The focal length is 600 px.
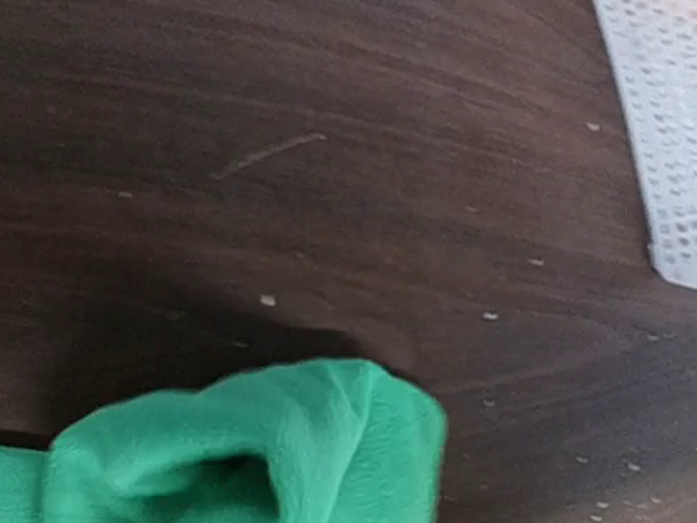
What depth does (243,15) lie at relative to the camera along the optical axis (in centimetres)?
25.2

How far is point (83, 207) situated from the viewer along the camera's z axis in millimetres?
212

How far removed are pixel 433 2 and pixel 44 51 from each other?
0.202m

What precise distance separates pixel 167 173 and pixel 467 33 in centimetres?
18.9

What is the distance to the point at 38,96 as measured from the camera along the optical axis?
0.675ft

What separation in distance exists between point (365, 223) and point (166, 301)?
0.097 metres

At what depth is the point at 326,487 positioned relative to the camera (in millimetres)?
190

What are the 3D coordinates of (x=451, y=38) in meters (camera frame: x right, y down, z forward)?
(0.055, -0.122, 0.312)

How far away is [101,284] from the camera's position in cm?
21.2

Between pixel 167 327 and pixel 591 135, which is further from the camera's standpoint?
pixel 591 135

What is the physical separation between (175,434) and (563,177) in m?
0.271

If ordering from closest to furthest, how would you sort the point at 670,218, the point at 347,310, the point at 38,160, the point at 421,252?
the point at 38,160 < the point at 347,310 < the point at 421,252 < the point at 670,218

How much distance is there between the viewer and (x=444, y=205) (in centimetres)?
29.7

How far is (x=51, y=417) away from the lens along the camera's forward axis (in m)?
0.197

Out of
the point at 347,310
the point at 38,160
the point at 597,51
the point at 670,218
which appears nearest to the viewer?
the point at 38,160

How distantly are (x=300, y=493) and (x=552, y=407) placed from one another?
0.197 m

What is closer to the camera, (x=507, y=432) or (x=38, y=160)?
(x=38, y=160)

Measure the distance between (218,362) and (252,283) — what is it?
3.5cm

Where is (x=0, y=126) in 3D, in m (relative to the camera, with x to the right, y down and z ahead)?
(-0.130, -0.051, 0.198)

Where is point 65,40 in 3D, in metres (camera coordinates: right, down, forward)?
(-0.113, -0.088, 0.212)

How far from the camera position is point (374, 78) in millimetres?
284

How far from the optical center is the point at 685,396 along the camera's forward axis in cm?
40.0
